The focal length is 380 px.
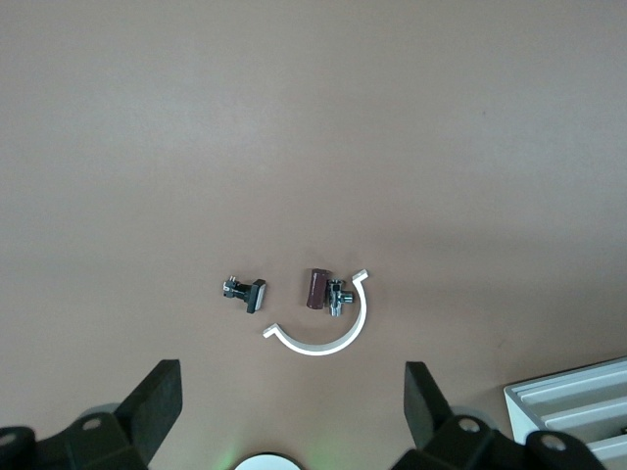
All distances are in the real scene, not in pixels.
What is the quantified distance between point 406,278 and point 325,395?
250mm

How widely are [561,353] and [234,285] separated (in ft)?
1.882

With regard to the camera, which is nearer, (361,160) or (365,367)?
(361,160)

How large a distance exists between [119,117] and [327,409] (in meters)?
0.595

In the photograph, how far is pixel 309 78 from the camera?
1.874ft

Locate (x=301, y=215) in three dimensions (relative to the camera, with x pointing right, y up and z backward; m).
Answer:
(-0.024, 0.037, -0.608)

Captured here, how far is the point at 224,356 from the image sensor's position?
652mm

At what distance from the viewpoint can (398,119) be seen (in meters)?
0.581

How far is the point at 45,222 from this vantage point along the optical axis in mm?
610

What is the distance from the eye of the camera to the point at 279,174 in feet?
1.958

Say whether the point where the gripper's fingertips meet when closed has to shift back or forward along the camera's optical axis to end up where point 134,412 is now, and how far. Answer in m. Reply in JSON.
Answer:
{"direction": "back", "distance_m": 0.050}

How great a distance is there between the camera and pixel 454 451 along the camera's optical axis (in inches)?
3.66

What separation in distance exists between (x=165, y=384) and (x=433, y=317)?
0.569 metres

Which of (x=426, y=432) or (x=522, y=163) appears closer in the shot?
(x=426, y=432)

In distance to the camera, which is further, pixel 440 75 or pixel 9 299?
pixel 9 299

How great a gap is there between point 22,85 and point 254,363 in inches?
22.40

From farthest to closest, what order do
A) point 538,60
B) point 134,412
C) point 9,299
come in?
point 9,299, point 538,60, point 134,412

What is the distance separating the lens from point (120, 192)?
602 millimetres

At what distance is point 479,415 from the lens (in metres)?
0.673

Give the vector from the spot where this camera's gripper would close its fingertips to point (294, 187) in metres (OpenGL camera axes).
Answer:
(-0.025, 0.144, -0.436)

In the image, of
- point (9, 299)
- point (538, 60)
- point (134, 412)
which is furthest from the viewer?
point (9, 299)

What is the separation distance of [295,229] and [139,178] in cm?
25.9

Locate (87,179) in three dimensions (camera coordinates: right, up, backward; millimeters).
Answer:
(-364, 95, -598)

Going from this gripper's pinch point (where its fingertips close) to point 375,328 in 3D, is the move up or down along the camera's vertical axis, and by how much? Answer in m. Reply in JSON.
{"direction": "down", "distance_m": 0.089}

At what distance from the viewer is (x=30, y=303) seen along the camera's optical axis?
24.98 inches

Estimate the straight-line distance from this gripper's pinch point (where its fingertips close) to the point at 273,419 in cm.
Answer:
57.6

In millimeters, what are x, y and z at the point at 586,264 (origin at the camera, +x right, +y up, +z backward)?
(447, -43, -624)
